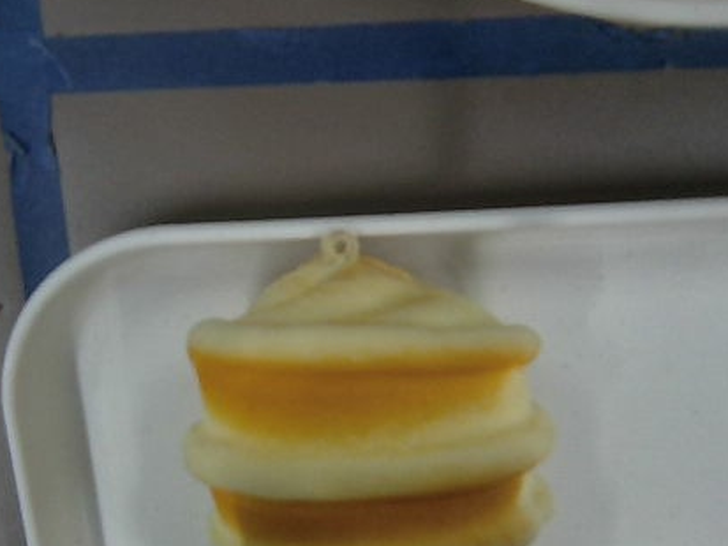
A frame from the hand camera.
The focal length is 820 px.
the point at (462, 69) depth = 15.0 centimeters
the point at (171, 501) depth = 16.6 centimeters
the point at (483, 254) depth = 15.5 centimeters
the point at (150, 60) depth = 14.9 centimeters
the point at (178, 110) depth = 15.1 centimeters
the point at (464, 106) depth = 15.1 centimeters
